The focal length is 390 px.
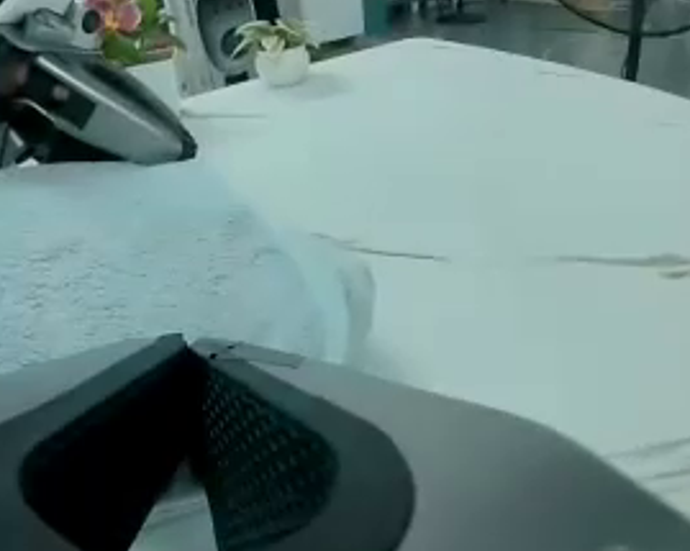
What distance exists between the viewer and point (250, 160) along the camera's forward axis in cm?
27.0

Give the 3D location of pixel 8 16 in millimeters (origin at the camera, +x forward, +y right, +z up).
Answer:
(118, -169, 130)

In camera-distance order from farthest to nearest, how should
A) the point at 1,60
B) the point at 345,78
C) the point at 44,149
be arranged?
the point at 345,78 → the point at 44,149 → the point at 1,60

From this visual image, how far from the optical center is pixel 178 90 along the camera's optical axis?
30.6cm

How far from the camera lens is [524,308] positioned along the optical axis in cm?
17.5

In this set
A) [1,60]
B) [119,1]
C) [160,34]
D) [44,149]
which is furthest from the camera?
[160,34]

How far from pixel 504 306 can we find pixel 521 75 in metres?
0.34

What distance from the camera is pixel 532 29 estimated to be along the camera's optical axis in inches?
101.49

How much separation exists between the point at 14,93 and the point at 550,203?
0.32 metres

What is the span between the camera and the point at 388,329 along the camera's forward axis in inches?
6.58

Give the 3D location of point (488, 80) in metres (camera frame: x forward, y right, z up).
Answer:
(0.388, 0.161, 0.188)

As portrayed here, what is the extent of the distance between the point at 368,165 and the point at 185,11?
2.54 m

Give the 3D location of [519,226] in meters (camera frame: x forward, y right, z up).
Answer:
(0.215, 0.093, 0.022)

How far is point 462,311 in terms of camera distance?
6.87 inches

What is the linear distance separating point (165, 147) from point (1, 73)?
0.348ft

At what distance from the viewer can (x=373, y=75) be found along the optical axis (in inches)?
16.28

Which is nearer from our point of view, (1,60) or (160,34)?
(1,60)

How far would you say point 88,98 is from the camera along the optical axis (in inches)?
6.12

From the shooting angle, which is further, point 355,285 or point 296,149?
point 296,149

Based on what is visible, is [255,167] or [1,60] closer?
[1,60]

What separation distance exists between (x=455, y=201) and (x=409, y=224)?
3.6 centimetres

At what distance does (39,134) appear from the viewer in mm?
176

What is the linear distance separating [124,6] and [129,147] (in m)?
0.17
